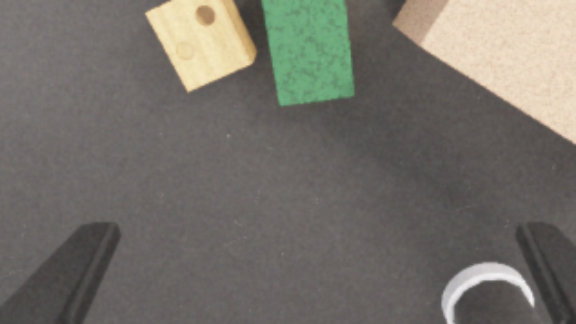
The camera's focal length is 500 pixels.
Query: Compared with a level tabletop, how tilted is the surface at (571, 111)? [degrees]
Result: 0°
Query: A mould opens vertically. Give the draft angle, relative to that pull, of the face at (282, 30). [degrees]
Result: 90°
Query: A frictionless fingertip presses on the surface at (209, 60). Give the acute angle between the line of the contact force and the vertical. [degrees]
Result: 0°
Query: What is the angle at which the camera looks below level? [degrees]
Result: 67°
